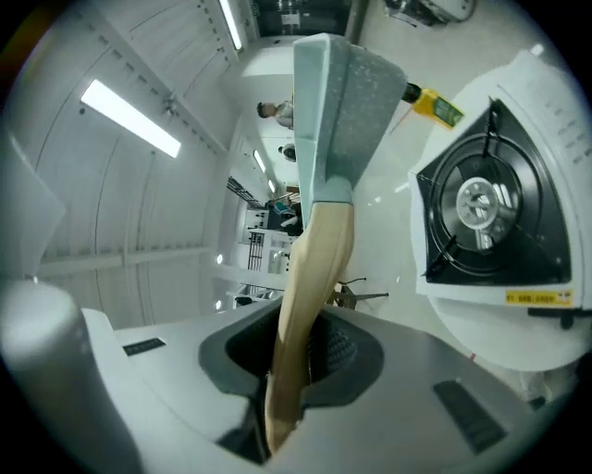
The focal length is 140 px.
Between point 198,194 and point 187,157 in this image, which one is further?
point 198,194

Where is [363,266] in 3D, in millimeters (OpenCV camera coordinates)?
(927, 437, 1810)

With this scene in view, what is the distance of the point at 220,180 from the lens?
2531 millimetres

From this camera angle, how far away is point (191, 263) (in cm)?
218.9

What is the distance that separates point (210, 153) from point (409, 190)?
125.83 inches

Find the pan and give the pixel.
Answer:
(341, 98)

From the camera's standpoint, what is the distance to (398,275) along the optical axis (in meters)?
1.07

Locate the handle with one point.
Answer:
(314,268)

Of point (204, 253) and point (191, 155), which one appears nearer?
point (191, 155)

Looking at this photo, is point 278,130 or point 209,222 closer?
point 209,222

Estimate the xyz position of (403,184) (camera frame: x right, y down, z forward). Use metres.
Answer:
(1.069, -0.500, 1.144)

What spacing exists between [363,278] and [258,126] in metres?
4.09

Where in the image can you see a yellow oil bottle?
(434, 104)

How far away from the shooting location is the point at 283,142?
11.884ft

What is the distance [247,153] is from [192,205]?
2.58m

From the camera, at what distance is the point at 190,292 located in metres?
2.12

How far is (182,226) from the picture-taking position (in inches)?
74.37

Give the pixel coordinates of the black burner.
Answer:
(482,211)

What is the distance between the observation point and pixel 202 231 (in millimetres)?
2412

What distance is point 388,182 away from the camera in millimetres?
1426

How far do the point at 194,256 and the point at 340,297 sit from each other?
256.2 cm
